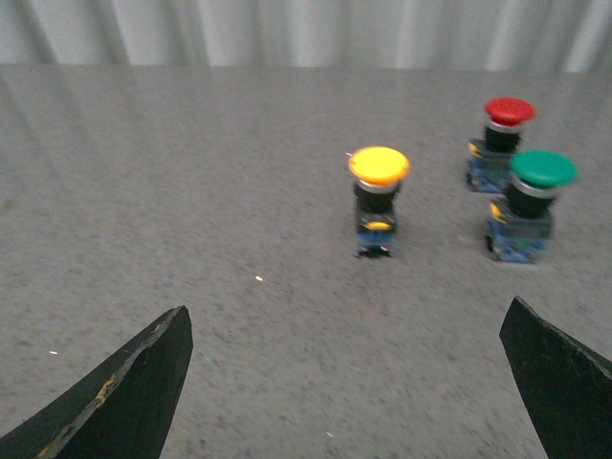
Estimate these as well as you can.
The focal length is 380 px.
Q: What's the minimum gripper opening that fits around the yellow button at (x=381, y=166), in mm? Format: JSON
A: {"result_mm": 38}
